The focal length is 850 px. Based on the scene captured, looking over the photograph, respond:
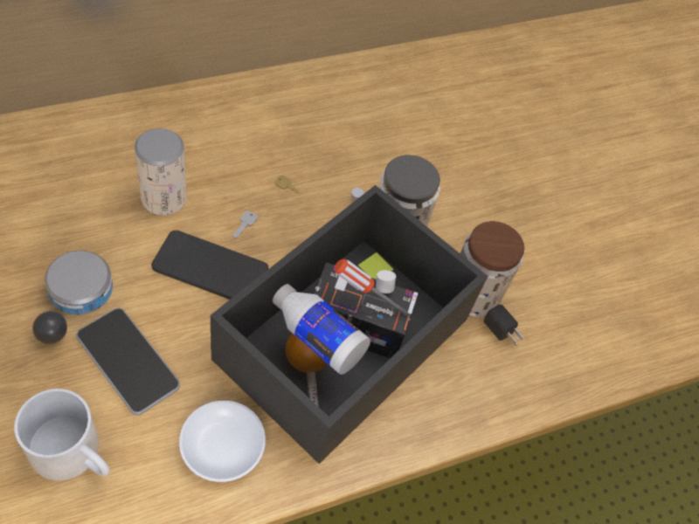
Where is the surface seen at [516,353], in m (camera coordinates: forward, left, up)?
(1.188, -0.233, -0.127)

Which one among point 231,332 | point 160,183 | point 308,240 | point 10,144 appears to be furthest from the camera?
point 10,144

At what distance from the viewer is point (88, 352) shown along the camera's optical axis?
1.100m

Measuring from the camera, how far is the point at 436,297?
1206 millimetres

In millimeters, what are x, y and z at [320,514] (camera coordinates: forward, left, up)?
(1764, 61, -524)

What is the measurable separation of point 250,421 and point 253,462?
0.055 meters

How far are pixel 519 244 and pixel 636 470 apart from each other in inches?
39.94

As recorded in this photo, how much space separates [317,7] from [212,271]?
472 millimetres

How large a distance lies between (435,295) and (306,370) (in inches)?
9.15

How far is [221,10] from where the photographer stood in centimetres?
129.0

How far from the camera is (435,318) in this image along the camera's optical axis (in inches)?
41.80

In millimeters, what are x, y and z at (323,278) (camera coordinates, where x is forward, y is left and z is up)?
(1123, 34, -21)

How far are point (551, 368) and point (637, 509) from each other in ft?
2.804

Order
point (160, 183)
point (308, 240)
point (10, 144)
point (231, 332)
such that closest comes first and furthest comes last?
point (231, 332), point (308, 240), point (160, 183), point (10, 144)

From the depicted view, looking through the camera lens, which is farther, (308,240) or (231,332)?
(308,240)

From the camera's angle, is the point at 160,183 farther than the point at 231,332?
Yes

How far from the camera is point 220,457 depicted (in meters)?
1.051

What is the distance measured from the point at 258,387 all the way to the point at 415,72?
26.44 inches

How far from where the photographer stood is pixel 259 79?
1409mm

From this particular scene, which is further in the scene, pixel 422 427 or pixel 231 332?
pixel 422 427

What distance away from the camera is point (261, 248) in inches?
48.40

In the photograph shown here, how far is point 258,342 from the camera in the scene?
114.3cm

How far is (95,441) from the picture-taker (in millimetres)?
1019
